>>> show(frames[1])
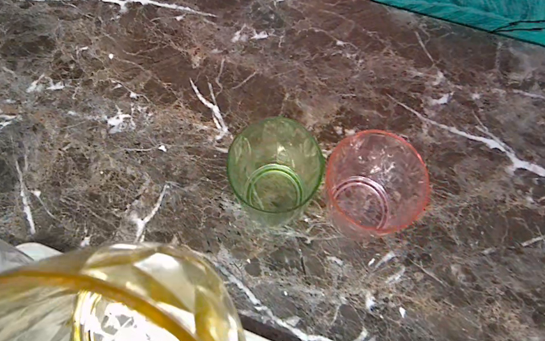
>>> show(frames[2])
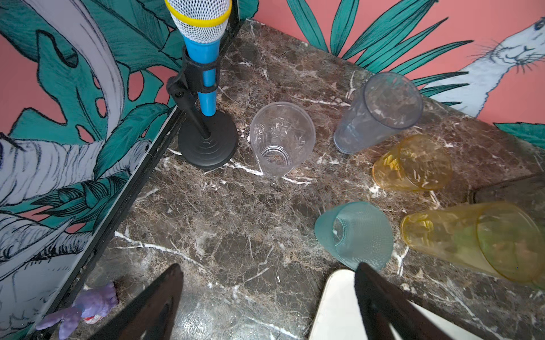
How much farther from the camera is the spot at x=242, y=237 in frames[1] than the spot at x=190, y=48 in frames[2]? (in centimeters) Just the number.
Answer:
25
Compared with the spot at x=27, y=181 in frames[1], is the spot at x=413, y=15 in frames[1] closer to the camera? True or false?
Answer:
false
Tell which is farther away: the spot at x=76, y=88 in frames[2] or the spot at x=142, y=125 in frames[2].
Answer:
spot at x=142, y=125 in frames[2]
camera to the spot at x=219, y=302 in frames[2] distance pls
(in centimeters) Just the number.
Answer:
31
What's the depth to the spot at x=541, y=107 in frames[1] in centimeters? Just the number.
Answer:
49
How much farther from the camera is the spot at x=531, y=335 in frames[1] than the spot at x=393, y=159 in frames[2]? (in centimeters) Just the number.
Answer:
10
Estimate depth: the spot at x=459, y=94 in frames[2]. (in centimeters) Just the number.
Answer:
41
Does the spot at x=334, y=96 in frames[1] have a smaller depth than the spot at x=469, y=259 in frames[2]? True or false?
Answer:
false
